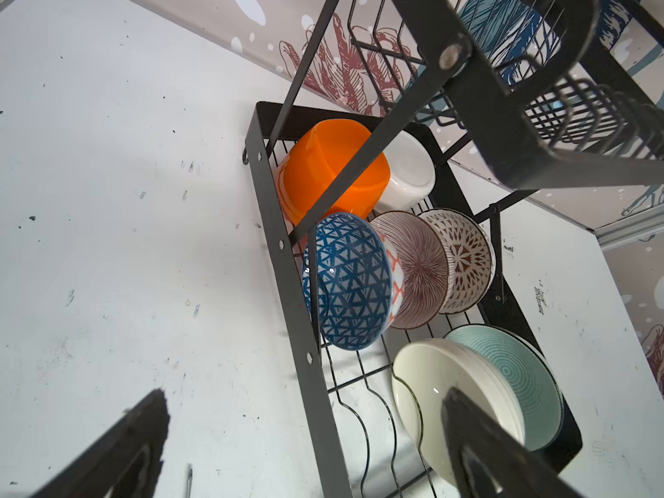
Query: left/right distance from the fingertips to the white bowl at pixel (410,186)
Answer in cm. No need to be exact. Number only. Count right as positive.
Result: 13
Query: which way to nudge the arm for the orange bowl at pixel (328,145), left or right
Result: right
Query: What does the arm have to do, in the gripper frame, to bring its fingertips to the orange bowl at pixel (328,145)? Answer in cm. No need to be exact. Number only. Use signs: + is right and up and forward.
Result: [3, 4, 22]
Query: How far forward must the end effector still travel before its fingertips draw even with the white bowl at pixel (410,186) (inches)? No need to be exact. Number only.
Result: 11
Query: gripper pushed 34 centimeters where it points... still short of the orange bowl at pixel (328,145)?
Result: no
